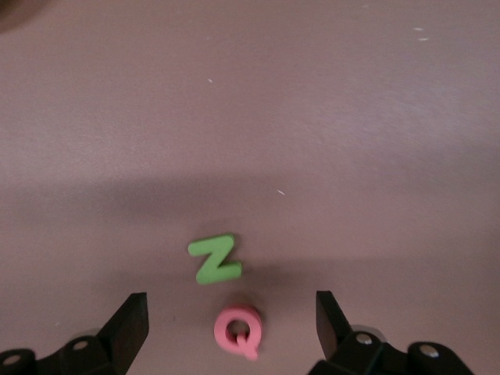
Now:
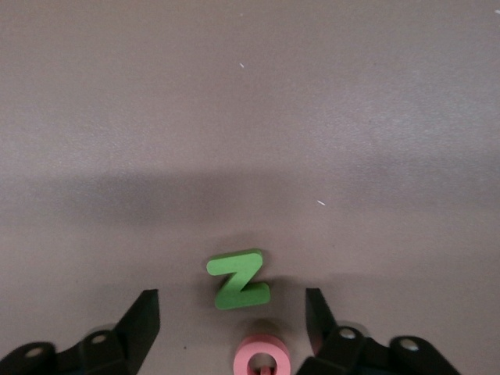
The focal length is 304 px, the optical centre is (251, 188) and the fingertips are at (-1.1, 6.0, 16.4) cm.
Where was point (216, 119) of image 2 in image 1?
[191, 126]
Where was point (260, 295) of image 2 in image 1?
[233, 271]
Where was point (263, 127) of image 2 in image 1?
[230, 131]
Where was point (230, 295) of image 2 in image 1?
[208, 272]
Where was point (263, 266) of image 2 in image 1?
[235, 247]
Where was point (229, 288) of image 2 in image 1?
[207, 266]
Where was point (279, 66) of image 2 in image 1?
[241, 80]
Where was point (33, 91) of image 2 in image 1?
[39, 109]
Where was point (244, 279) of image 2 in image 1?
[219, 258]
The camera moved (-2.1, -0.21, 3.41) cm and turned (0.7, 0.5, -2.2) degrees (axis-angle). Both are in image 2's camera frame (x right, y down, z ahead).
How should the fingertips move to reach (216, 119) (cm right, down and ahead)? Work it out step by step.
In image 1: (191, 126)
Lens distortion: small
With the camera's turn undone = (191, 126) rotated by (-0.7, -0.5, 2.2) degrees = (191, 127)
Disparity in x = 191 - 216 = -25 px
Pixels from centre = 191 - 251 = -60 px
Depth = (focal length * move right - pixels from centre * move ahead) / disparity = (304 * (-2.1) - (-60) * 3.41) / (-25) = (-638.4 - (-204.6)) / (-25) = -433.8 / (-25) = 17.4 cm
Right of the camera = (x - centre x) * depth / focal length = (216 - 251) * 17.4 / 304 = -2.0 cm
Down from the camera = (y - centre y) * depth / focal length = (119 - 188) * 17.4 / 304 = -3.9 cm
Offset = (right, down, depth) - fingertips = (-2.0, -3.9, 17.4) - (-1.1, 6.0, 16.4) = (-0.9, -9.9, 1.0) cm
Between the fingers? no
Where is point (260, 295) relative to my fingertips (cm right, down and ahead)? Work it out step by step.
In image 1: (233, 271)
Lens distortion: small
With the camera's turn undone = (233, 271) rotated by (-0.7, -0.5, 2.2) degrees = (227, 274)
Disparity in x = 227 - 260 = -33 px
Pixels from centre = 227 - 251 = -24 px
Depth = (focal length * move right - pixels from centre * move ahead) / disparity = (304 * (-2.1) - (-24) * 3.41) / (-33) = (-638.4 - (-81.84)) / (-33) = -556.56 / (-33) = 16.9 cm
Right of the camera = (x - centre x) * depth / focal length = (260 - 251) * 16.9 / 304 = 0.5 cm
Down from the camera = (y - centre y) * depth / focal length = (295 - 188) * 16.9 / 304 = 5.9 cm
Offset = (right, down, depth) - fingertips = (0.5, 5.9, 16.9) - (-1.1, 6.0, 16.4) = (1.6, -0.1, 0.5) cm
Between the fingers? yes
